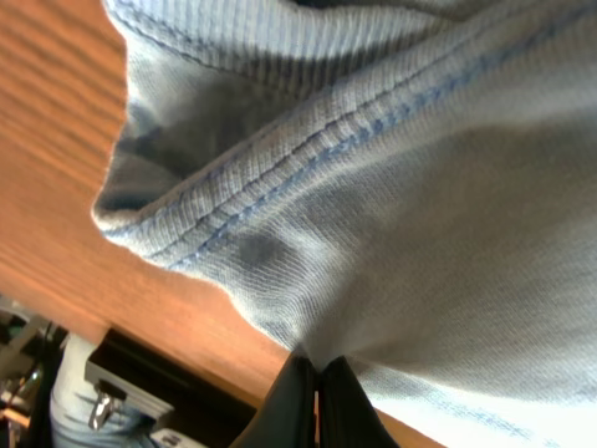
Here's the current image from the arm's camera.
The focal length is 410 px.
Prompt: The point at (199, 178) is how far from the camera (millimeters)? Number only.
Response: 77

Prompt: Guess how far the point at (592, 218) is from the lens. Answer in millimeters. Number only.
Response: 63

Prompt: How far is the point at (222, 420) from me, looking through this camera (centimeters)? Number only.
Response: 22.1

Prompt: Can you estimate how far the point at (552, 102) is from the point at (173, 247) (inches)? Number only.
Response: 2.9

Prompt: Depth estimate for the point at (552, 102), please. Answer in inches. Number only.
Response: 2.1

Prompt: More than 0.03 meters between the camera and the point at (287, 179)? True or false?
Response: true

